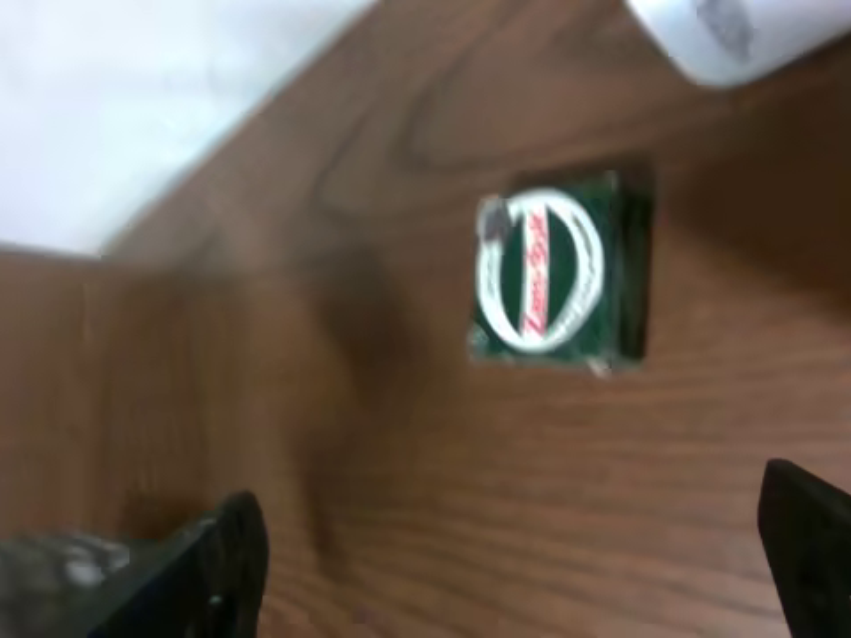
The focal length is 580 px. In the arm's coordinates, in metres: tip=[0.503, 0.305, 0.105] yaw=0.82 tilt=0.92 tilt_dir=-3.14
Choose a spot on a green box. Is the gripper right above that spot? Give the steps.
Green box: pixel (562, 263)
Where the gripper would land: (737, 482)
Error right in the image ~ -0.043 m
Error up in the image ~ 0.072 m
Image right, in the arm's axes = (cos(yaw), sin(yaw)) = (cos(0.82), sin(0.82)) = (0.682, 0.731)
Image up, in the arm's axes = (-sin(yaw), cos(yaw)) = (-0.731, 0.682)
Move = error right * image right + error up * image up = -0.043 * (0.682, 0.731) + 0.072 * (-0.731, 0.682) = (-0.082, 0.018) m
Goal = tip + move = (0.503, 0.305) + (-0.082, 0.018) = (0.421, 0.323) m
Distance to move = sqrt((-0.082)**2 + 0.018**2) = 0.084 m
Lined up (within 0.02 m)? 0.084 >= 0.02, so no
